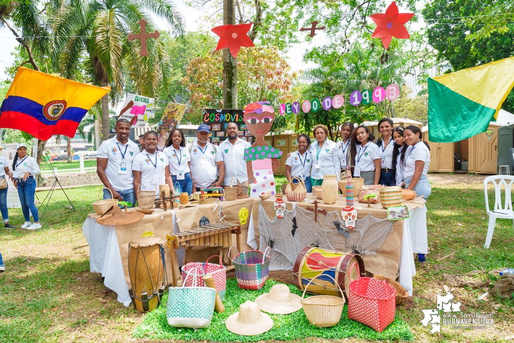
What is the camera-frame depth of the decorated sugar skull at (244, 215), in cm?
421.5
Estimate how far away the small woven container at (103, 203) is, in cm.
347.5
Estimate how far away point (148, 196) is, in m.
3.62
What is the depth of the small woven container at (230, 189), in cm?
425.8
